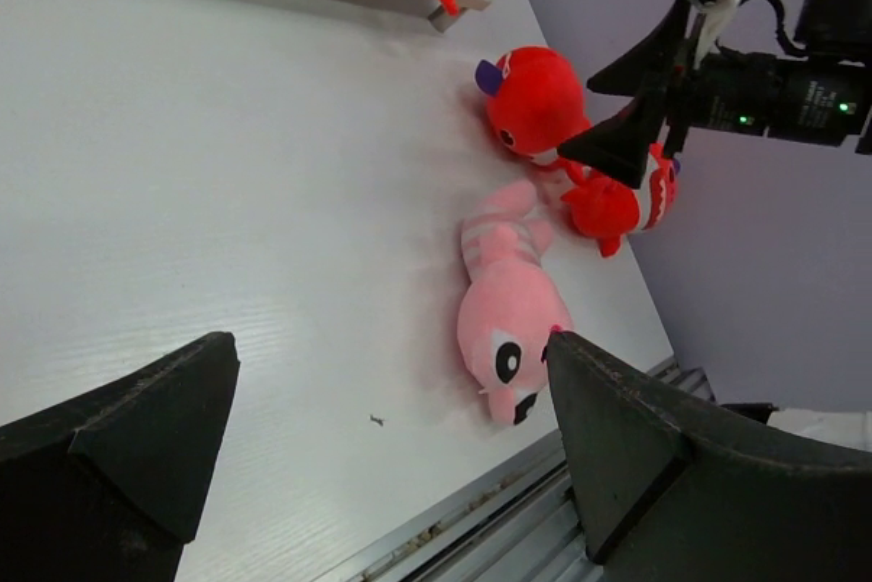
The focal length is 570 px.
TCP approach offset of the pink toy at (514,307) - 16 centimeters
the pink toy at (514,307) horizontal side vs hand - right
